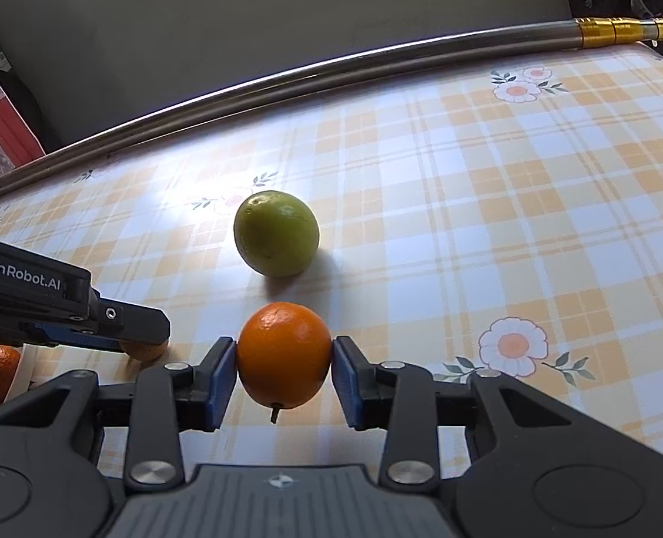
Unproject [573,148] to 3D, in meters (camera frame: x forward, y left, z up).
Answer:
(0.248, -0.161, 0.075)

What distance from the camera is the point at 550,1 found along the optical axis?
1.085 m

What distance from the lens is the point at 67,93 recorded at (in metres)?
1.385

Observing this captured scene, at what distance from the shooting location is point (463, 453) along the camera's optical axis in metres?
0.141

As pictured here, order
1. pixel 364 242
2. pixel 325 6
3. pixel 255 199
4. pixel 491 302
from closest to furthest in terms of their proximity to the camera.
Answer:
pixel 491 302
pixel 255 199
pixel 364 242
pixel 325 6

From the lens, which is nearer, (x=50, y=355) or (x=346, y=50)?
(x=50, y=355)

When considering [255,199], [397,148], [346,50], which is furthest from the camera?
[346,50]

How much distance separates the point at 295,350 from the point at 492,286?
0.387 feet

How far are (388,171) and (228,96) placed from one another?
0.712 ft

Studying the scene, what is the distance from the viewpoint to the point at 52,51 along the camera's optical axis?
1.251 m

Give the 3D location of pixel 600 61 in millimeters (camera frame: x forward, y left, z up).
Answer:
(308, -250, 178)

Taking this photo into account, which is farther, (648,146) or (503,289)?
(648,146)

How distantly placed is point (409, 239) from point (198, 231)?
0.150 meters

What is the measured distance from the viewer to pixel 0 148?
0.807 meters

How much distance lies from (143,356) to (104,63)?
4.996ft

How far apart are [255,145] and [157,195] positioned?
95mm

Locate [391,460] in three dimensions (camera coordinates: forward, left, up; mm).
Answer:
(65, -10, -30)

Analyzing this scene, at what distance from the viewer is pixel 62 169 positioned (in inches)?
18.65

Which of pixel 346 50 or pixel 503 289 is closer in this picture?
pixel 503 289

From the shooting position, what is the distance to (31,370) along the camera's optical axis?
8.89 inches

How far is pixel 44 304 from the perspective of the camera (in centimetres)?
12.8

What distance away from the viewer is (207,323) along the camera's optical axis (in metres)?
0.239

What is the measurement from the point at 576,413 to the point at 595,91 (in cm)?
31.4
